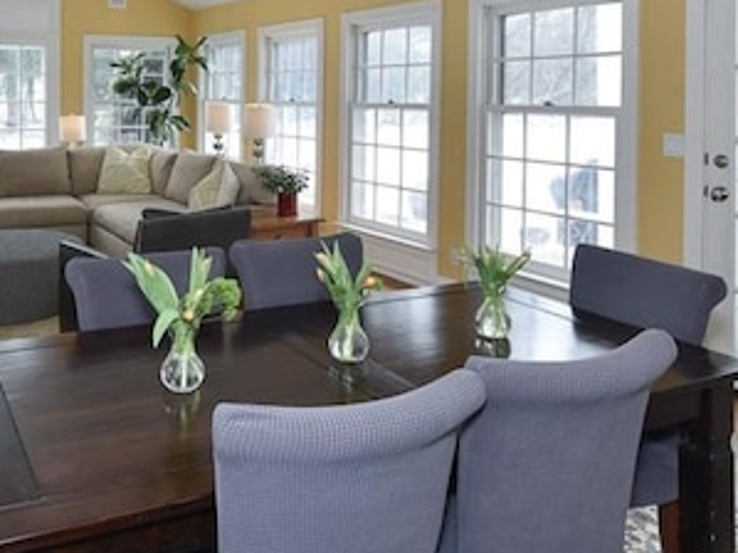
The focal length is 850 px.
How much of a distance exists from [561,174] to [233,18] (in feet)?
14.5

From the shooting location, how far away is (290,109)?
769cm

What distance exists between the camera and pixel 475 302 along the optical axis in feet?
8.83

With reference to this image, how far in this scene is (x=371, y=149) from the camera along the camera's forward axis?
267 inches

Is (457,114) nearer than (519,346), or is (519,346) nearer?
(519,346)

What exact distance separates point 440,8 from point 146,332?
13.8 feet

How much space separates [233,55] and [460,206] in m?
3.67

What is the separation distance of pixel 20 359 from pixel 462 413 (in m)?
1.11

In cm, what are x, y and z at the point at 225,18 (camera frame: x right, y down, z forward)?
(-146, -264, 852)

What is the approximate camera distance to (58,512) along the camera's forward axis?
48.7 inches

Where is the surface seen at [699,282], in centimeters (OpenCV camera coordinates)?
(86, 1, 249)

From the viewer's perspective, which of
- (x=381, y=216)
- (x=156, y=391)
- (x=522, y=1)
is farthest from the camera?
(x=381, y=216)

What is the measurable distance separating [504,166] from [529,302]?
3024mm

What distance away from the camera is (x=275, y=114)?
7720 millimetres

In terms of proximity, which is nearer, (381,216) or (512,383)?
(512,383)

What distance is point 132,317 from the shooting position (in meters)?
2.32

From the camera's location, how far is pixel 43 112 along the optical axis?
333 inches

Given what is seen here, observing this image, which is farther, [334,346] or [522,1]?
[522,1]

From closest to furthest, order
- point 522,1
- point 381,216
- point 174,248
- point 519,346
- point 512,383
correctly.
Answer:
point 512,383
point 519,346
point 174,248
point 522,1
point 381,216

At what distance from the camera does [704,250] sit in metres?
4.41

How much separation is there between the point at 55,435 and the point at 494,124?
14.9 ft

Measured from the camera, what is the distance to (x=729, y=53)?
167 inches

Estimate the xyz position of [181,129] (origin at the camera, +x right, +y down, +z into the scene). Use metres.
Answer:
(-2.02, -1.59, 8.96)
